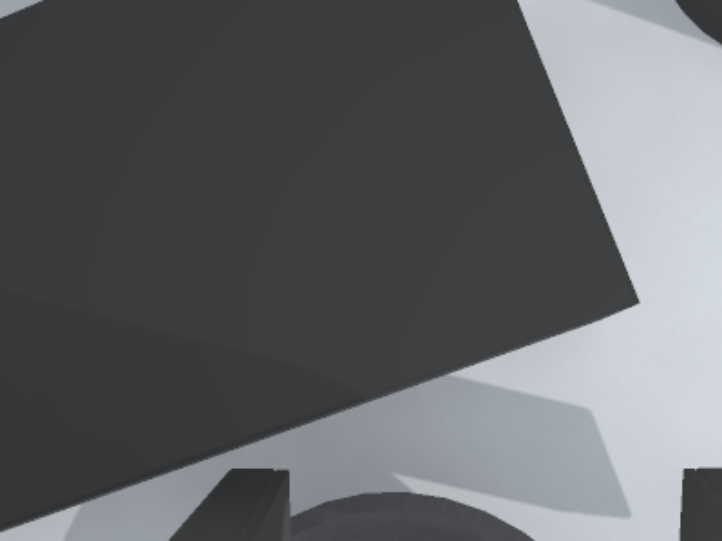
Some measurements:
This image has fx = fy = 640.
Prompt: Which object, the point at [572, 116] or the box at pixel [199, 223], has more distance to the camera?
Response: point at [572, 116]

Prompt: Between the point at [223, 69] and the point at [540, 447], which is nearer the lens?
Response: point at [223, 69]

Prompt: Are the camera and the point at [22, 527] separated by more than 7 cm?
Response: Yes.

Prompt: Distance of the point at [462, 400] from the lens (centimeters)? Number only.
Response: 12.9

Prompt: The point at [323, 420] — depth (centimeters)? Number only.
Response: 13.5

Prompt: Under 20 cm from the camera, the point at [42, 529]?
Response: Yes.

